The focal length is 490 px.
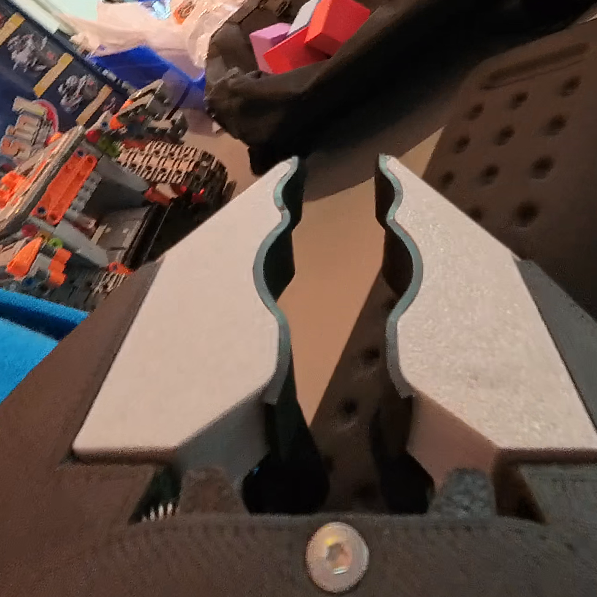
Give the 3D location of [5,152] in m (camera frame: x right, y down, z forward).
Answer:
(-0.260, -0.138, 0.451)

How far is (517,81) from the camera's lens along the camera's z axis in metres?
0.206

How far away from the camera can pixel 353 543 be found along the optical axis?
5.6 cm

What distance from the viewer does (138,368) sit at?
0.078 m

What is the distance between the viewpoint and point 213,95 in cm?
30.6

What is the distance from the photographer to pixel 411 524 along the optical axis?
0.183 ft

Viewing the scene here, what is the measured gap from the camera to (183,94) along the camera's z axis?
0.511 m

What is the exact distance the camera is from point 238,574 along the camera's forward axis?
0.178ft

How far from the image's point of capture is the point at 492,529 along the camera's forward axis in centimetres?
5.5

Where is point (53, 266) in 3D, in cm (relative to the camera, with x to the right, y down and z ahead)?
(-14.0, -2.3, 30.1)

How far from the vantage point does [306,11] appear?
0.947ft
